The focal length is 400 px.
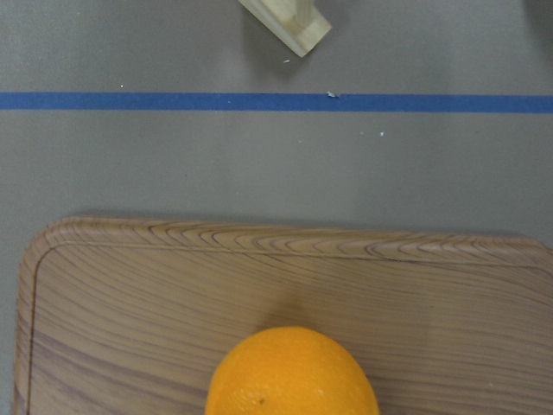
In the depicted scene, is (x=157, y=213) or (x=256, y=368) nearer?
(x=256, y=368)

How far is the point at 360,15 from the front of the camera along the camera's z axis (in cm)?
23.0

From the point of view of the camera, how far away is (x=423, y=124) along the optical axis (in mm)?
228

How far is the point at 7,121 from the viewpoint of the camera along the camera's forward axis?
0.231 metres

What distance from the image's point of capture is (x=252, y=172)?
229mm

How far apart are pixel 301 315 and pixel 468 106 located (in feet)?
0.493

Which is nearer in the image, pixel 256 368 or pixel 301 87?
pixel 256 368

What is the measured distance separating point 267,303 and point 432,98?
0.484 ft

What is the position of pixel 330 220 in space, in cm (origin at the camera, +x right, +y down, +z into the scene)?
(3.1, 0.6, 22.7)

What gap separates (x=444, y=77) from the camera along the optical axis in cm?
22.9

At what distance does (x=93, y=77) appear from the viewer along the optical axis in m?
0.231

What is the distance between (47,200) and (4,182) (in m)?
0.027

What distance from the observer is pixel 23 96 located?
23.2cm

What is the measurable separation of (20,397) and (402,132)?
255mm

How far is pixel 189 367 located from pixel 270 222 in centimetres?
8.8

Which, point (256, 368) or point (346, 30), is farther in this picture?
point (346, 30)

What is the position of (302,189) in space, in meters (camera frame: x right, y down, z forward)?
(0.015, -0.011, 0.228)

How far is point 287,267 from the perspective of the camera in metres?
0.212

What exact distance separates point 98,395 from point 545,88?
0.300 meters

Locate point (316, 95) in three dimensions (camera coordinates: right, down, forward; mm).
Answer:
(23, -65, 229)

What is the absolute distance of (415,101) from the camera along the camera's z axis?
0.229 meters
